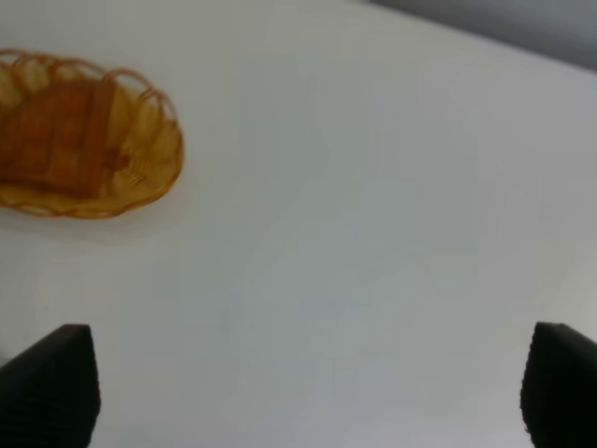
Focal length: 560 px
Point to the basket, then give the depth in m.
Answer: x=154, y=148, 0.39 m
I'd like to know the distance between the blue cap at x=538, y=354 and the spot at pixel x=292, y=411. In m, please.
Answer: Can't see any blue cap.
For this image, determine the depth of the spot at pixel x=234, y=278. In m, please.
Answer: 0.41
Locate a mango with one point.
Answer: Can't see any mango.
